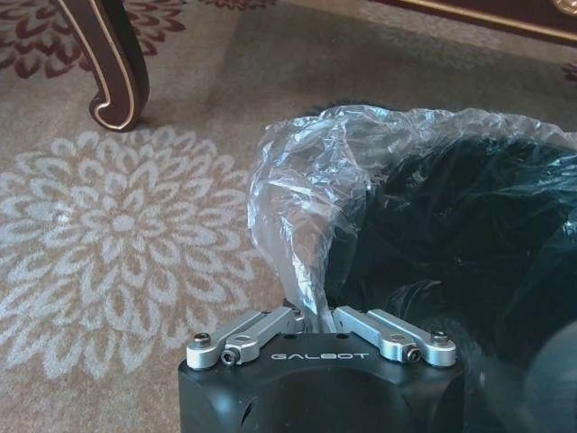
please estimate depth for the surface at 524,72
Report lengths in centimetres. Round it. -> Close to 106 centimetres.
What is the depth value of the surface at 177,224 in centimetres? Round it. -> About 57 centimetres.
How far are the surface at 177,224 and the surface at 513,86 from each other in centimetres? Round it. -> 100 centimetres
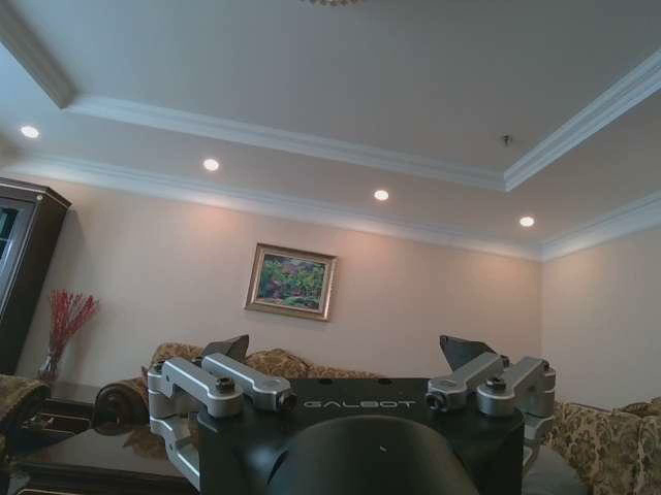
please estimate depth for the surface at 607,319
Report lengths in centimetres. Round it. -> Close to 340 centimetres.
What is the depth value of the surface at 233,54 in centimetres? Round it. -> About 240 centimetres.
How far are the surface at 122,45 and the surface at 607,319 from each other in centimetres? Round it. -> 418 centimetres
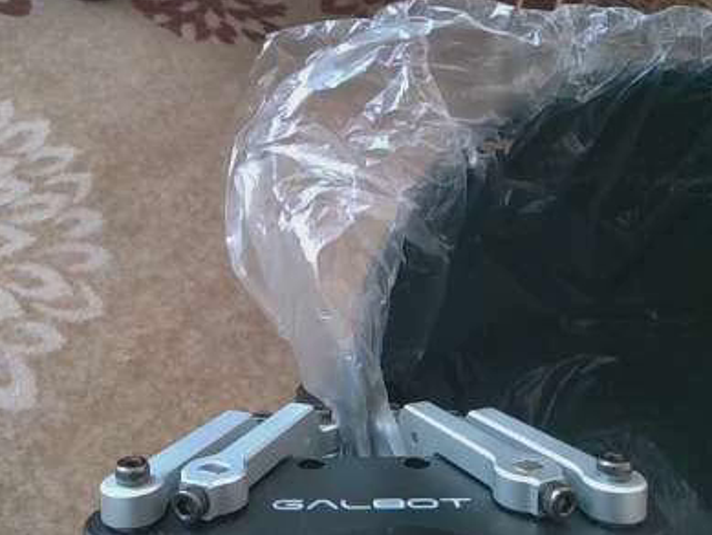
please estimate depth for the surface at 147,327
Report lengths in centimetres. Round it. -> Close to 65 centimetres.
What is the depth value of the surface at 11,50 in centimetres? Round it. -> About 82 centimetres.
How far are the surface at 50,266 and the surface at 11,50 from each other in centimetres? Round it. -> 33 centimetres
